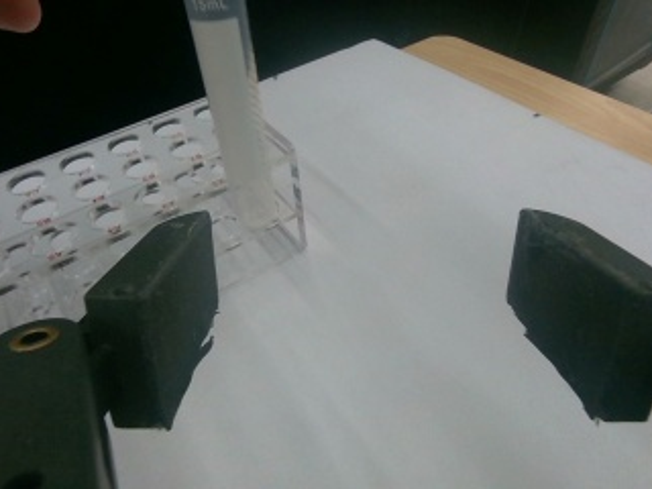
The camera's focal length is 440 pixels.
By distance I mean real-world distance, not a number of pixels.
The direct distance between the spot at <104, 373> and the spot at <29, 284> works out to 5 in.
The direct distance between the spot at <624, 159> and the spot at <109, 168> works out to 13 in.
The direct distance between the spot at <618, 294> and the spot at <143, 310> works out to 3 in.
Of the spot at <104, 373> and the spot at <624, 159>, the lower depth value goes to the spot at <104, 373>.
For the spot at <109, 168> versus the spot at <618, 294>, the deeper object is the spot at <109, 168>.
